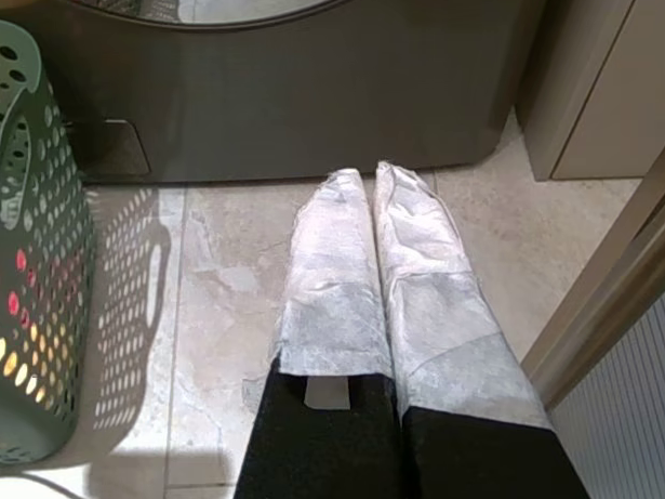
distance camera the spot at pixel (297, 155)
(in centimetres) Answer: 87.4 cm
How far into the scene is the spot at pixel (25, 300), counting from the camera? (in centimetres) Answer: 60.5 cm
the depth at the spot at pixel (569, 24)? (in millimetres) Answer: 761 mm
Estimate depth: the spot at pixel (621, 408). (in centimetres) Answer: 56.3 cm
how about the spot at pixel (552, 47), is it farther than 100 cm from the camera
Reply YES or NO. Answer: NO
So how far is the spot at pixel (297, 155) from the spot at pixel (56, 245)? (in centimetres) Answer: 31.6 cm
